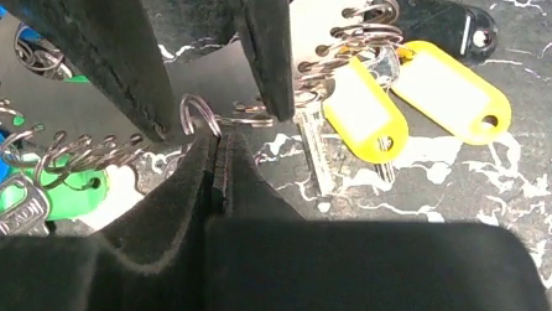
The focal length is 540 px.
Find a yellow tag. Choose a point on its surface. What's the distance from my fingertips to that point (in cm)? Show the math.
Where the fingertips would meet: pixel (218, 144), depth ≈ 14.9 cm
Yellow tag: pixel (441, 87), depth ≈ 19.5 cm
Ahead = object depth - fingertip depth = 19.5 - 14.9 = 4.6 cm
Right of the fingertips ≈ 7.8 cm
Down from the fingertips ≈ -1.5 cm
Straight-line distance = sqrt(ahead^2 + right^2 + down^2) = sqrt(4.6^2 + 7.8^2 + (-1.5)^2) = 9.2 cm
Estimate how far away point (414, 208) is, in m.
0.194
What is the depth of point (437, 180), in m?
0.195
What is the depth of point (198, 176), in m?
0.105
